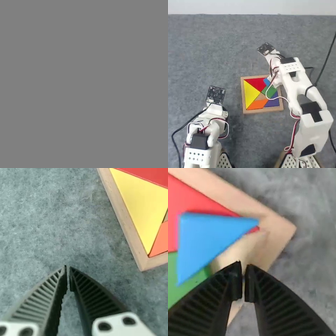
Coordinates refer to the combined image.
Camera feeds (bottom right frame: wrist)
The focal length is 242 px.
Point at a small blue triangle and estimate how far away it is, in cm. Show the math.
Pixel: (206, 242)
Opposite edges: (187, 212), (219, 254)
Apparent span = √((219 - 187)² + (254 - 212)²) = 53 px
True span ≈ 2.5 cm
Distance from the camera = focal length × true span / apparent span = 242 × 2.5 / 53 = 11.4 cm
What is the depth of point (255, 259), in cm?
12.7
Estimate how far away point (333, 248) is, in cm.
13.4
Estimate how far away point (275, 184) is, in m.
0.12
